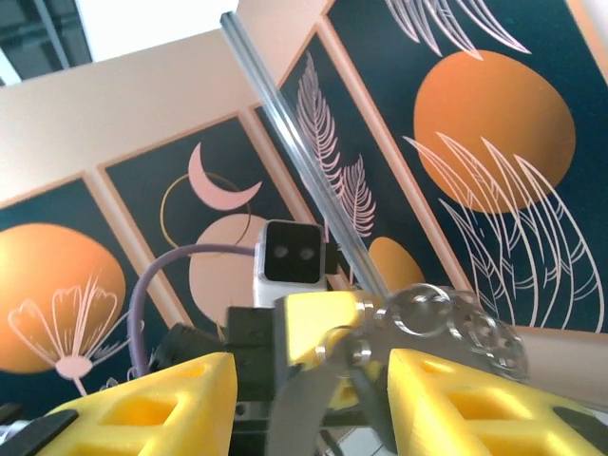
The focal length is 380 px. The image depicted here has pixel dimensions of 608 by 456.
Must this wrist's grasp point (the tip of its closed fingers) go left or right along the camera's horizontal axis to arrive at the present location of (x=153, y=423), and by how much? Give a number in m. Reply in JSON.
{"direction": "left", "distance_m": 0.031}

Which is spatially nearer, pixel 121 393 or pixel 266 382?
pixel 121 393

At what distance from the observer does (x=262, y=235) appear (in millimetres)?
252

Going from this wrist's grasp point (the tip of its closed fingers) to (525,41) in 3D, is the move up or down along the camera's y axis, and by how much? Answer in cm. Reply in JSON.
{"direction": "up", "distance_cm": 24.4}

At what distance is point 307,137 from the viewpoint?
0.865m

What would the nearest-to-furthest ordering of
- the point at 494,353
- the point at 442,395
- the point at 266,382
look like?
the point at 442,395 < the point at 494,353 < the point at 266,382

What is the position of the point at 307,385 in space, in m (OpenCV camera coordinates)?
(0.002, 0.067, 0.163)

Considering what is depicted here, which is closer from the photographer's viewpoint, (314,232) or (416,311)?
(416,311)

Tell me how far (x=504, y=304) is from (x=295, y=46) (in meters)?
0.613

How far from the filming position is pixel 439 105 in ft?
1.766

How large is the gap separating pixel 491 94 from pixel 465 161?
10.5 centimetres

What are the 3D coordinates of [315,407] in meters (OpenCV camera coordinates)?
(0.005, 0.078, 0.166)

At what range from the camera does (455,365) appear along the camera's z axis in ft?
0.259

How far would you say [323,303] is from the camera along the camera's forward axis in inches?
6.60

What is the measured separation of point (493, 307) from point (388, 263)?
0.833 feet

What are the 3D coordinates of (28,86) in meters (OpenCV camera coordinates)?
(-0.524, -0.276, 0.706)

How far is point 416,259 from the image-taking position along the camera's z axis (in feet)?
2.473

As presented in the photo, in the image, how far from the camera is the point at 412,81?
556 millimetres

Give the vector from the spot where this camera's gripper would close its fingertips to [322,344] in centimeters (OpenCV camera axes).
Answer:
(0.6, 1.3, 6.5)

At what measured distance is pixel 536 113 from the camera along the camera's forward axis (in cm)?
43.5

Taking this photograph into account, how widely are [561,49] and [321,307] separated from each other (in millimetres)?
406

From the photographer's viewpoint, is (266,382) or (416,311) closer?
(416,311)

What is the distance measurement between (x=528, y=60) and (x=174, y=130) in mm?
655

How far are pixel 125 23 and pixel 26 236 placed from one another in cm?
132.5

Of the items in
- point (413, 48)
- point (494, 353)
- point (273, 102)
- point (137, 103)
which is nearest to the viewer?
point (494, 353)

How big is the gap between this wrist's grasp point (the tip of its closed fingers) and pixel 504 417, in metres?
0.043

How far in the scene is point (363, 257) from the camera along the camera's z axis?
0.895 metres
